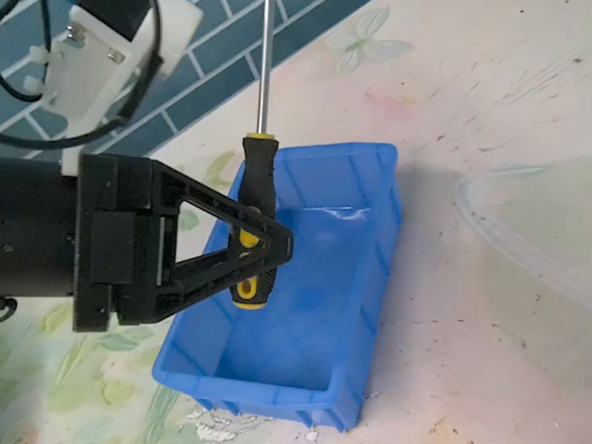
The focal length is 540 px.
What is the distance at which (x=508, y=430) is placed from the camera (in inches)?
12.33

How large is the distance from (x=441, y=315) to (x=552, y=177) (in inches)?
5.65

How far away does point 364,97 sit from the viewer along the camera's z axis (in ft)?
1.900

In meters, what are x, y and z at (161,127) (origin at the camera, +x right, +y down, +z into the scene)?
(-0.168, -0.109, 0.691)

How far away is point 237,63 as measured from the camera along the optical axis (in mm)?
694

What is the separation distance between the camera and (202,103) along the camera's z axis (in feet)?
2.301

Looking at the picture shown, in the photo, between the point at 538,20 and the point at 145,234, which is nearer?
the point at 145,234

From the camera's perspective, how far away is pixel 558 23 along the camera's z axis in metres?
0.538

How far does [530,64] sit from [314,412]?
14.92 inches

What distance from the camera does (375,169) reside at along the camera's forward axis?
437 millimetres

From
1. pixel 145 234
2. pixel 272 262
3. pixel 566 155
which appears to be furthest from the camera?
pixel 566 155

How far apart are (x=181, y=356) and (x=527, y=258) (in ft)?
0.850

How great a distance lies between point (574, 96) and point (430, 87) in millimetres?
136

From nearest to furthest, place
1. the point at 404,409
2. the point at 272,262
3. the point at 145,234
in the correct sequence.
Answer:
the point at 145,234
the point at 272,262
the point at 404,409

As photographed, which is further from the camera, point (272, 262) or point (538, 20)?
point (538, 20)

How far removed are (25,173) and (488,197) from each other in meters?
0.340

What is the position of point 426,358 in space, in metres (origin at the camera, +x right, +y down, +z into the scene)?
(0.090, 0.088, 0.361)

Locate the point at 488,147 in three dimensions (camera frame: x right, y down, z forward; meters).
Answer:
(0.168, -0.059, 0.466)

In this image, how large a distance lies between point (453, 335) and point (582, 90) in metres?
0.253

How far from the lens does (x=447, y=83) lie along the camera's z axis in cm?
54.3

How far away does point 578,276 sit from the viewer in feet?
1.182

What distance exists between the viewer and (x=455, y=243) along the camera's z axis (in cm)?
41.4

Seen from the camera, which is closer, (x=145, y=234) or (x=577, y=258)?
(x=145, y=234)
